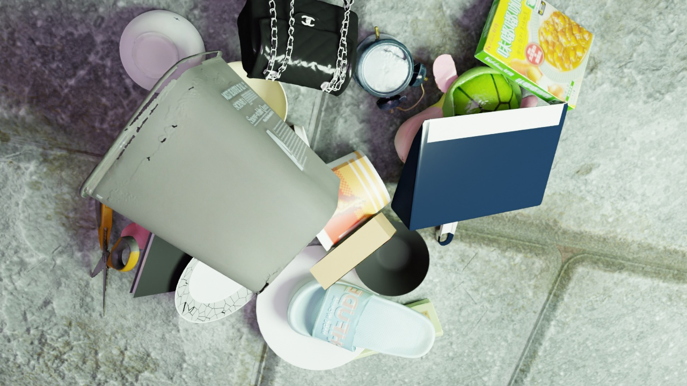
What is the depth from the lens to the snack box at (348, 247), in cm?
76.0
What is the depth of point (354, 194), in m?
0.691
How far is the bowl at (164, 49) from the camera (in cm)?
67.4
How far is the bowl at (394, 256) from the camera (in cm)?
82.1
